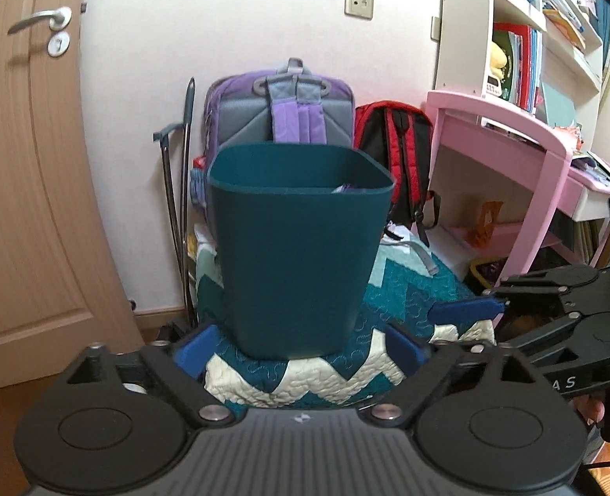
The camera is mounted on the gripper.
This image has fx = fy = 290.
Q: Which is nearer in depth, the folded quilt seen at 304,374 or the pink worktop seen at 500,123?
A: the folded quilt
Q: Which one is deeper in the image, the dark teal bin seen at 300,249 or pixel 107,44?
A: pixel 107,44
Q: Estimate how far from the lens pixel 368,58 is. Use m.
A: 0.662 m
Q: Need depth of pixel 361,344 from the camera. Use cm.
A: 47.9 cm
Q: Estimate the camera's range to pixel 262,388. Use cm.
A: 41.8 cm
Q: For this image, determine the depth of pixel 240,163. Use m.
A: 0.450 m
